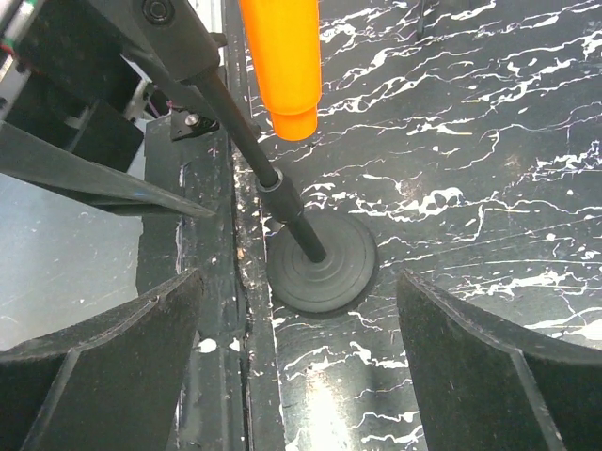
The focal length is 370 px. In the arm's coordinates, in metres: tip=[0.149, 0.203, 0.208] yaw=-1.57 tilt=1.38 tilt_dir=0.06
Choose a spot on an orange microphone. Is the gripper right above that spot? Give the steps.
Orange microphone: at (283, 27)
Going straight down, the gripper lands at: (358, 359)
Gap right in the picture ≈ 0.006 m, after correcting for the viewing angle (in raw pixels, the point is left of the landing spot)
Gap up in the picture ≈ 0.087 m
Picture right, in the arm's axes = (cos(yaw), sin(yaw)) = (cos(-1.57), sin(-1.57)) = (0.001, -1.000)
Picture up, in the arm's axes = (-sin(yaw), cos(yaw)) = (1.000, 0.001)
Move = gap right · picture right + gap up · picture up = 0.006 · (0.001, -1.000) + 0.087 · (1.000, 0.001) = (0.087, -0.006) m
New position = tip + move = (0.149, 0.203) + (0.087, -0.006) = (0.236, 0.197) m
Length of the move = √(0.087² + (-0.006)²) = 0.087 m
Lined up (within 0.02 m)? 0.087 ≥ 0.02, so no
